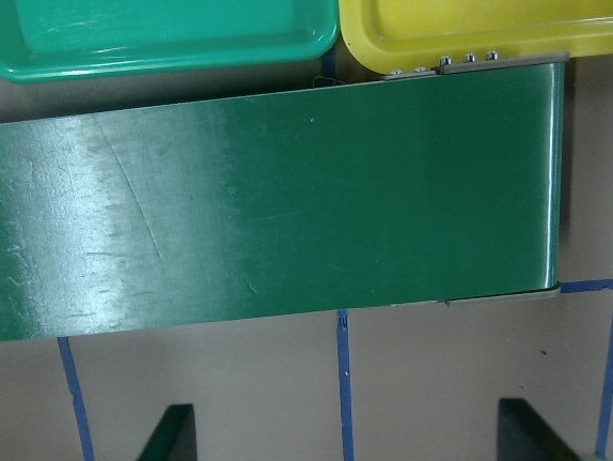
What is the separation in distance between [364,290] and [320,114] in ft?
0.40

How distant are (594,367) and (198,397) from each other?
14.08 inches

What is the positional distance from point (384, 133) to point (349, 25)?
8.0 centimetres

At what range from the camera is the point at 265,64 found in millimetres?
346

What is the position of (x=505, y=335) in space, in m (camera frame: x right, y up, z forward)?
(0.174, -0.091, 0.433)

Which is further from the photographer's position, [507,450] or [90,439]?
[90,439]

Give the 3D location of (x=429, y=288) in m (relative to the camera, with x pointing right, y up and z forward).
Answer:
(0.085, -0.040, 0.343)

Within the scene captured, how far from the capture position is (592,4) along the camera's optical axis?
1.161ft

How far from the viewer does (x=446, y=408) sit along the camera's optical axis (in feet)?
1.49

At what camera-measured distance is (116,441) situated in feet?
1.53

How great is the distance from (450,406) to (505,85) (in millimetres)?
292

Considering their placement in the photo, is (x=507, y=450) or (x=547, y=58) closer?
(x=507, y=450)

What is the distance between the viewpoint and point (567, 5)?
1.162 feet

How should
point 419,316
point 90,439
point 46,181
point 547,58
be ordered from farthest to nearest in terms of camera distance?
1. point 90,439
2. point 419,316
3. point 46,181
4. point 547,58

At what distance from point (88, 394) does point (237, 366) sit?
0.14m

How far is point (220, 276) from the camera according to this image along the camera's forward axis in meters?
0.34

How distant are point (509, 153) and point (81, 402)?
41.7 cm

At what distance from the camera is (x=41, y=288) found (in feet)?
1.13

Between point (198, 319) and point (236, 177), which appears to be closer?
point (236, 177)

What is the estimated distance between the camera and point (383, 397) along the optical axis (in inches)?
17.76

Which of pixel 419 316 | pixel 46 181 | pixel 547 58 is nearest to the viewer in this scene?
pixel 547 58

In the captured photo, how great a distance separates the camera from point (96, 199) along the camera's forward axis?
32.7 centimetres

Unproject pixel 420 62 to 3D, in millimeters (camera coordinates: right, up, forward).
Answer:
(78, 115, 341)
